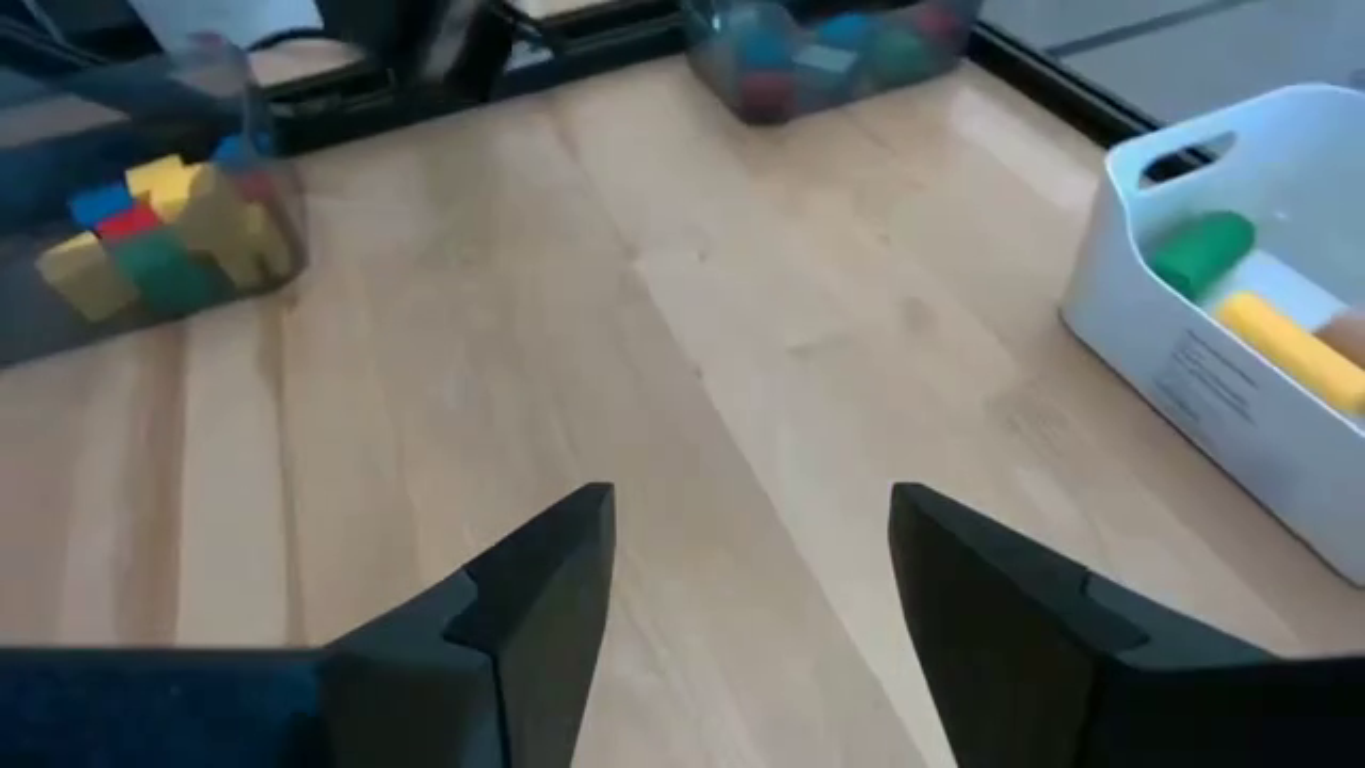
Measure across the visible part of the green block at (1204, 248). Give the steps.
Actual span ~ 3.0 cm
Opposite edges: (1180, 224), (1226, 271)
Apparent span = sqrt((1226 - 1180)**2 + (271 - 224)**2) = 66 px
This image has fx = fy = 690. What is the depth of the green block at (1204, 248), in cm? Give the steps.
Distance from the camera = focal length * actual span / apparent span = 690 * 3.0 / 66 = 31.4 cm
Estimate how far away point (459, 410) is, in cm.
32.8
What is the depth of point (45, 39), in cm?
38.4
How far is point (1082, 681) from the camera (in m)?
0.061
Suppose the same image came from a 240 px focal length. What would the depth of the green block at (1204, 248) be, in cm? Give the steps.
Distance from the camera = focal length * actual span / apparent span = 240 * 3.0 / 66 = 10.9 cm
